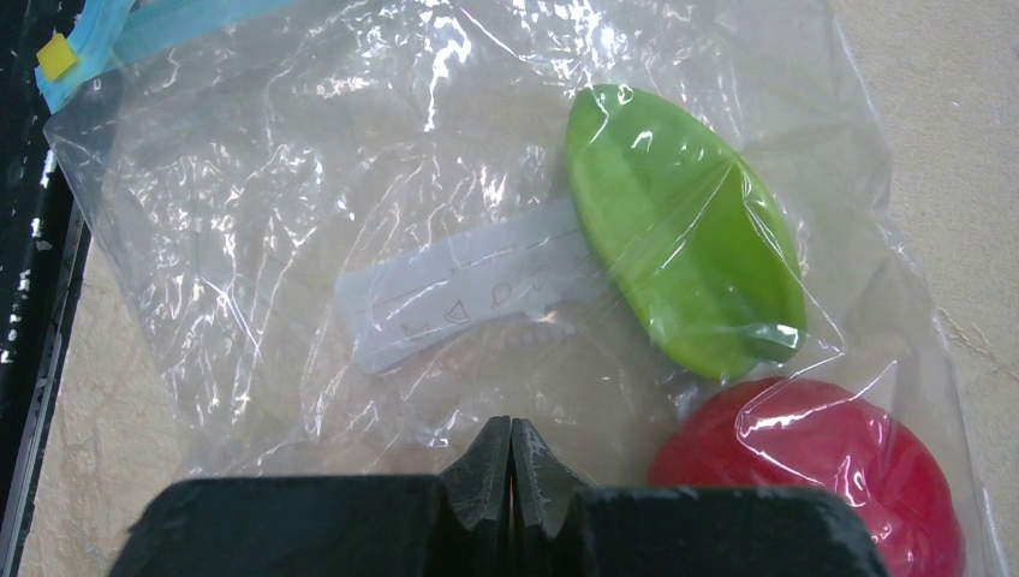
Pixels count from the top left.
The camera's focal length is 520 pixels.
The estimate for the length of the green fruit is 4 inches.
